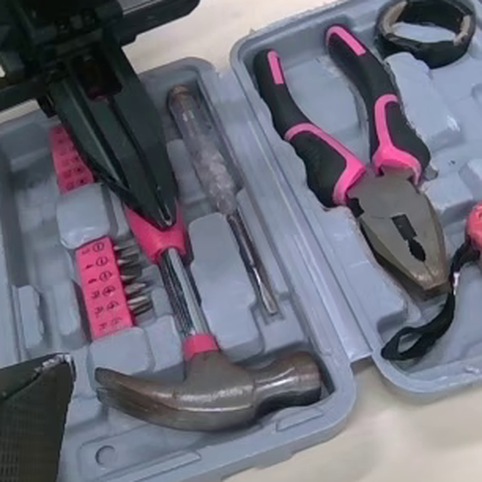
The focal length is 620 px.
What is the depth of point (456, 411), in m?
0.202
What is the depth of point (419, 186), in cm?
24.0
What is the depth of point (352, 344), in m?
0.208
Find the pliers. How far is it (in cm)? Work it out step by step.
Position in the image: (397, 216)
Endpoints: (310, 190), (419, 138)
Size in the image = √((419 − 310)² + (190 − 138)²) = 121 px
Real size ≈ 4.8 cm
Depth = focal length × real size / size in the image = 620 × 4.8 / 121 = 24.6 cm
